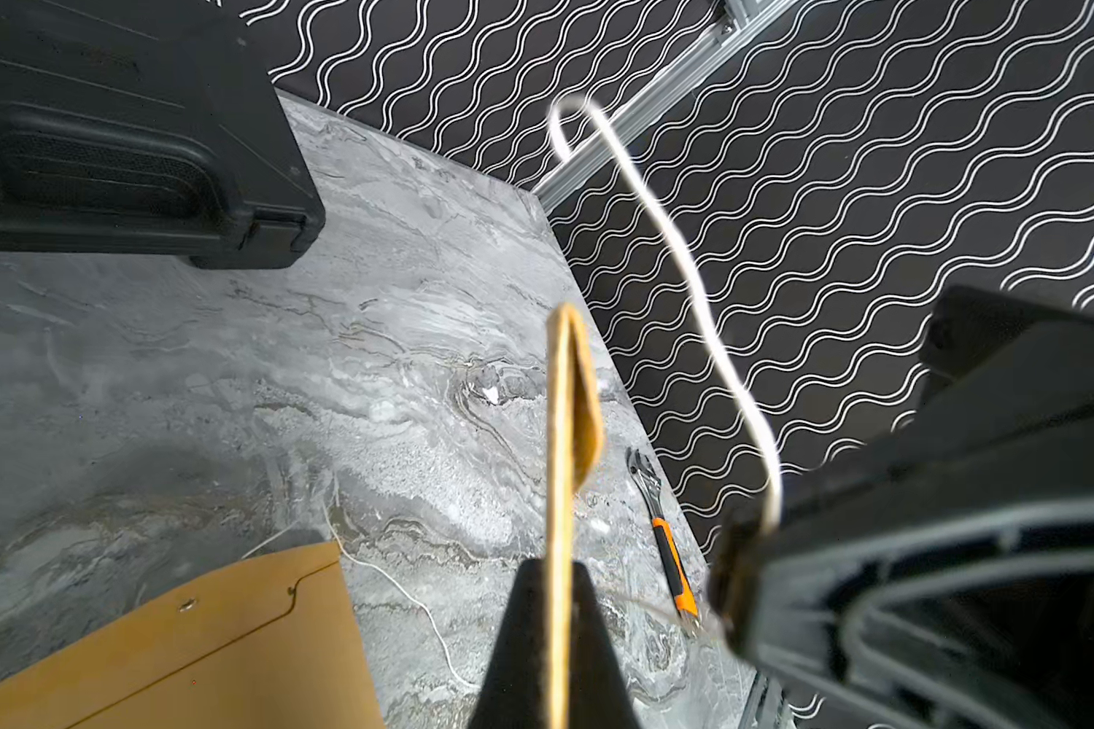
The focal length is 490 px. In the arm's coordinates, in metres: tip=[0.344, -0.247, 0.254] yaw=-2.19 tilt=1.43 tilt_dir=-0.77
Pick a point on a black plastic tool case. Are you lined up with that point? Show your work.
Black plastic tool case: pixel (76, 114)
Where the gripper would land, going straight down: (560, 591)
Error right in the image ≈ -0.172 m
Error up in the image ≈ 0.198 m
Image right, in the arm's axes = (cos(yaw), sin(yaw)) = (cos(-2.19), sin(-2.19)) = (-0.580, -0.814)
Image up, in the arm's axes = (-sin(yaw), cos(yaw)) = (0.814, -0.580)
Move = error right · image right + error up · image up = -0.172 · (-0.580, -0.814) + 0.198 · (0.814, -0.580) = (0.261, 0.025) m
Target = tip + move = (0.344, -0.247) + (0.261, 0.025) = (0.605, -0.222) m
Distance to move = √(0.261² + 0.025²) = 0.262 m
Lined up (within 0.02 m)? 0.262 ≥ 0.02, so no
